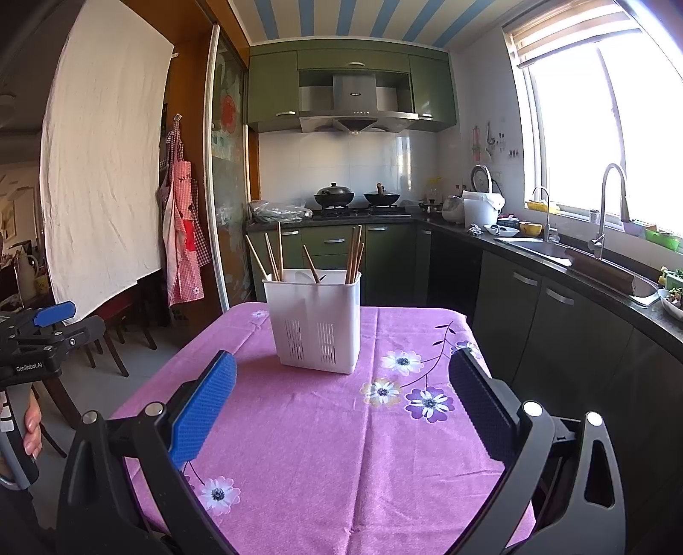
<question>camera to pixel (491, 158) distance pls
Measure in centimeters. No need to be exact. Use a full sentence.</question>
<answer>The estimated depth of pixel (491, 158) from the camera is 156 cm.</answer>
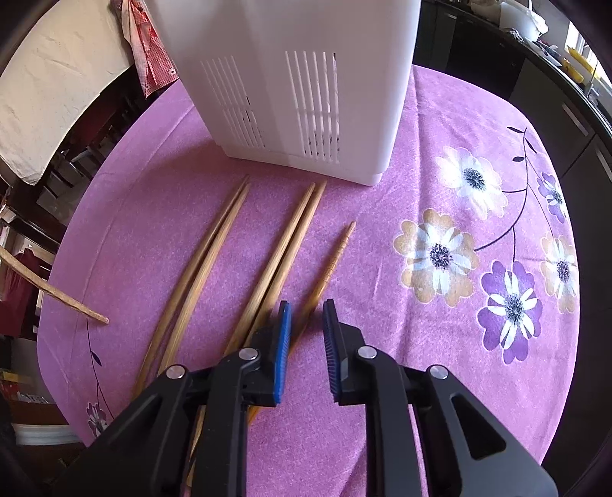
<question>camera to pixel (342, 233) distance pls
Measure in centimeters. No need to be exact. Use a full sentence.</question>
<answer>The estimated depth of pixel (342, 233) from the camera is 15 cm.</answer>
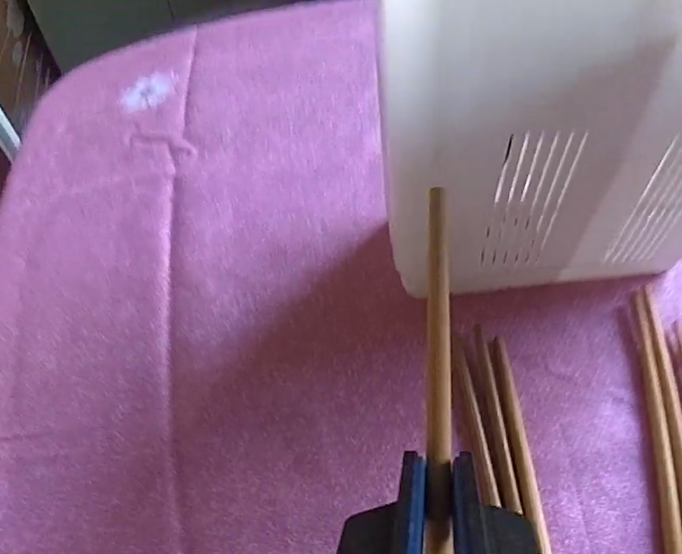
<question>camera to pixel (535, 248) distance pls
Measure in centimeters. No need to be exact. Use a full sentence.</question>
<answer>The estimated depth of pixel (535, 248) from the camera is 19 cm.</answer>
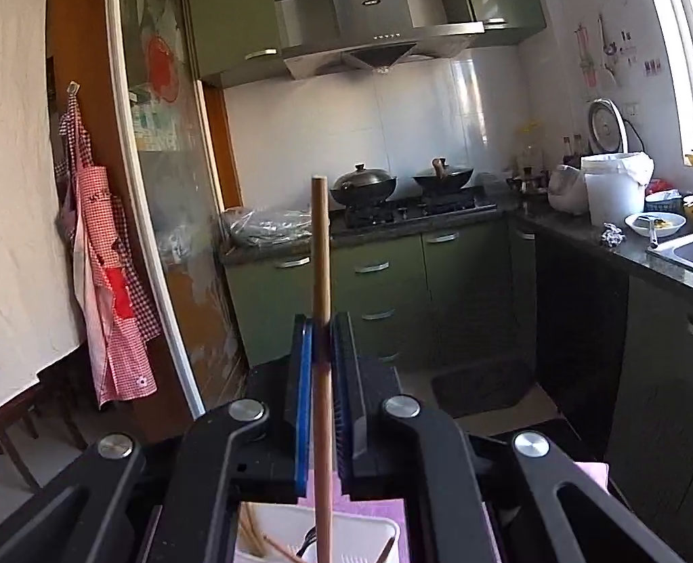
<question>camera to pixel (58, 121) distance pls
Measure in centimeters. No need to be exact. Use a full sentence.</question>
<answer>The estimated depth of pixel (58, 121) from the camera is 110 cm.</answer>
